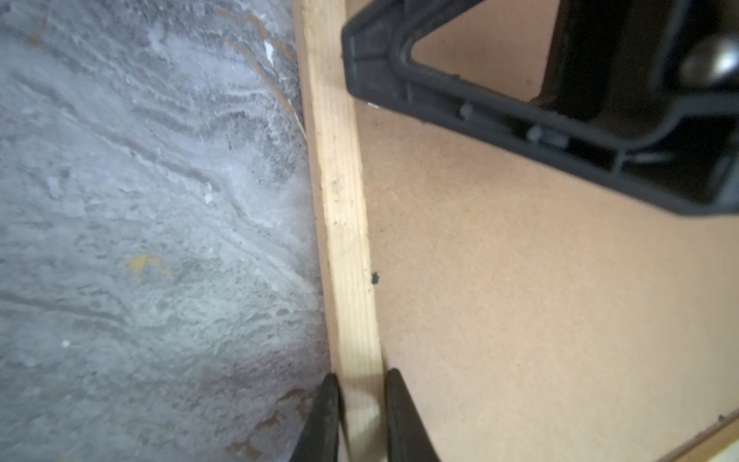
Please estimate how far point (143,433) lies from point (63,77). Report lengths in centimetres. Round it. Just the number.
11
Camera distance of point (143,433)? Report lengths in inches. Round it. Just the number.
3
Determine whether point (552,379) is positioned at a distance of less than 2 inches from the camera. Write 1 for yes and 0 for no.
0
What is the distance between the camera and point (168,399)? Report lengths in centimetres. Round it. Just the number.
9
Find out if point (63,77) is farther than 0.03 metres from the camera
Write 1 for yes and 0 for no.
1
